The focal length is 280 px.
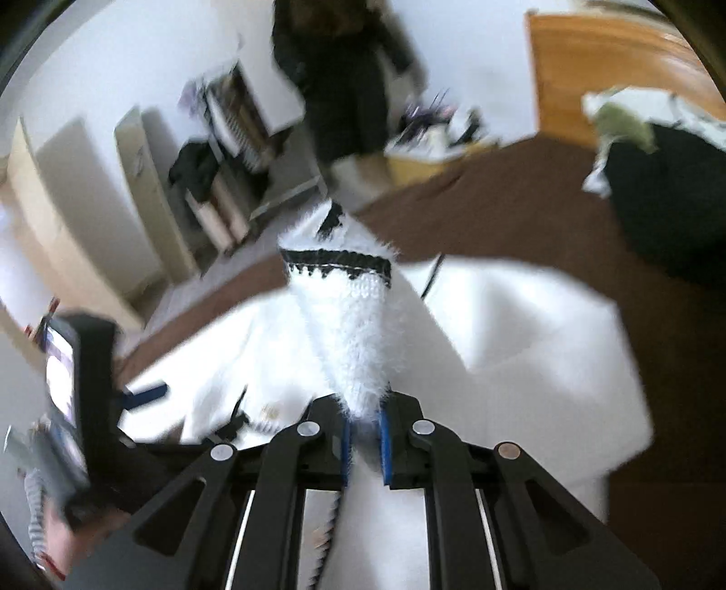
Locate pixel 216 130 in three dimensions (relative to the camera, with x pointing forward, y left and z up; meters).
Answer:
(1.301, 0.890, 1.036)

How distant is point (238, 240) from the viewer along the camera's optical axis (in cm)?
172.2

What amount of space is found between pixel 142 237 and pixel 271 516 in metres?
2.413

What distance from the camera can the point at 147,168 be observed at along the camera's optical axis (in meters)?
1.323

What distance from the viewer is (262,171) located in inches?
66.25

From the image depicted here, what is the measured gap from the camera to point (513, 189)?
1.554 ft

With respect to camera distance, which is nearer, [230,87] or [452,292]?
[452,292]

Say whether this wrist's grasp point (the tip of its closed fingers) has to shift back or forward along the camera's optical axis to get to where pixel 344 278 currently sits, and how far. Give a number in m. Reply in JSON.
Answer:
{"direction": "back", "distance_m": 0.035}

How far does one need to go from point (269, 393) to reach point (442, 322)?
0.757 feet

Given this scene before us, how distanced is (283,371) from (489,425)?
0.255m

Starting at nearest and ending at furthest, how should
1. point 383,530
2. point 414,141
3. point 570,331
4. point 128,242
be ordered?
point 383,530 < point 570,331 < point 414,141 < point 128,242

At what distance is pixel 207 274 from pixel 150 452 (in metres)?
1.844

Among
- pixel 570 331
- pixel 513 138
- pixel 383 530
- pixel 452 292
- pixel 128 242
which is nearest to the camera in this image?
pixel 383 530

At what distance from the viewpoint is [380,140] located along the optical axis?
49.17 inches

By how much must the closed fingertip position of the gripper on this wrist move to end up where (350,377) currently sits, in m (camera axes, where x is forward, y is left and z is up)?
(-0.036, 0.005, 0.010)

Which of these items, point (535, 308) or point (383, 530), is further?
point (535, 308)

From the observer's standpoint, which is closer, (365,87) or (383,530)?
(383,530)

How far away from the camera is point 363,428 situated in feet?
0.304

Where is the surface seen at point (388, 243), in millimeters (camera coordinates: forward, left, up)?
(465, -46, 96)

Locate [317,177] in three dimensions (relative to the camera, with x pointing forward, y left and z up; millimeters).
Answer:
(1880, 323, 899)

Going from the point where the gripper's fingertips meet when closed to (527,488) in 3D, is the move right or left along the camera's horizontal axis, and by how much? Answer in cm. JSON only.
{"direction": "right", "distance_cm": 4.4}

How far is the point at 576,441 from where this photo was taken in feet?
0.571

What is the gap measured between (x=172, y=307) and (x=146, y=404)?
68.66 inches

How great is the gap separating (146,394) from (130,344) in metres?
1.938

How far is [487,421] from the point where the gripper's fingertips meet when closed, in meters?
0.161

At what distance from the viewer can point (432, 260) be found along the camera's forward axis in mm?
399

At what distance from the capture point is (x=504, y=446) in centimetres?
6.6
